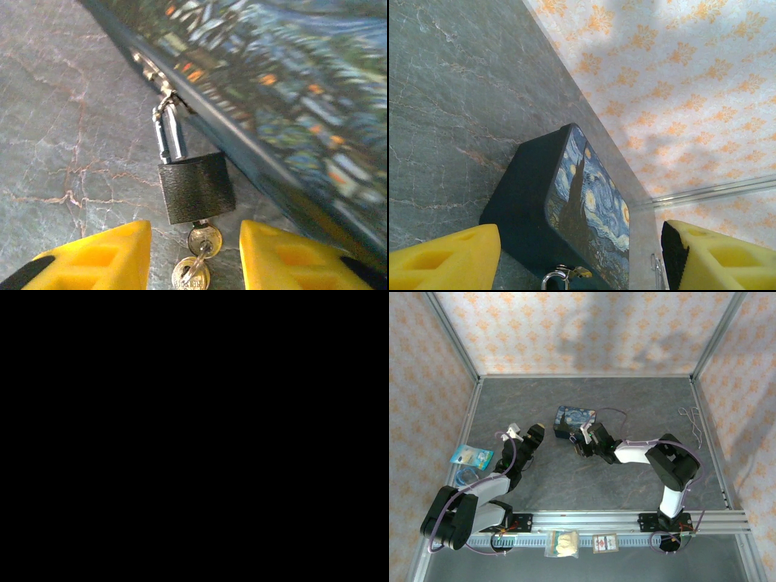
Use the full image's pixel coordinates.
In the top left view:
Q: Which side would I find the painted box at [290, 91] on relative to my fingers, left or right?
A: right
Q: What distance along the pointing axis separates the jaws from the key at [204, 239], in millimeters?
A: 14
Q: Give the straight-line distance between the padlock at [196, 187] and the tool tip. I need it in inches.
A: 0.7
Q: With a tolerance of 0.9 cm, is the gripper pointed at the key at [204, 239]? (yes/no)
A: no
